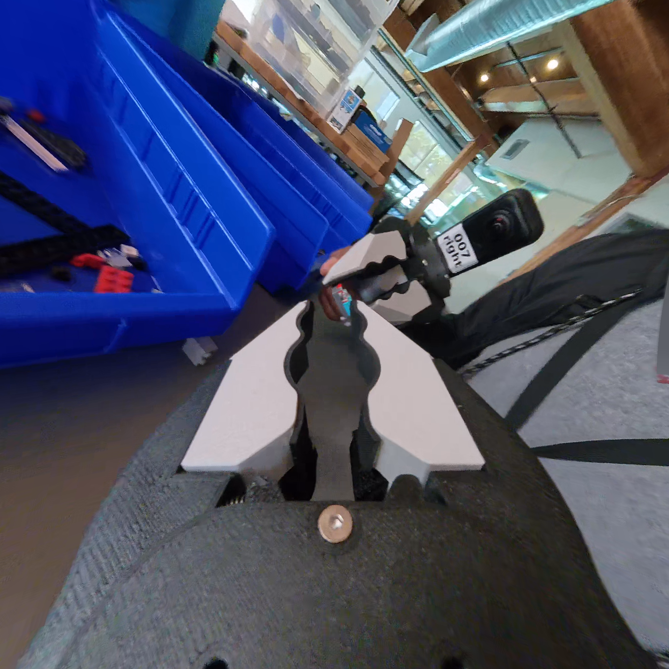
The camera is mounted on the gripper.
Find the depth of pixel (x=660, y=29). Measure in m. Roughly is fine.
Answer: 2.45 m.
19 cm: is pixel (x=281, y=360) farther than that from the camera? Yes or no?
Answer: No.
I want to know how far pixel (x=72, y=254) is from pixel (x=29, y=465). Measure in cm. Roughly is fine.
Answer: 13 cm.
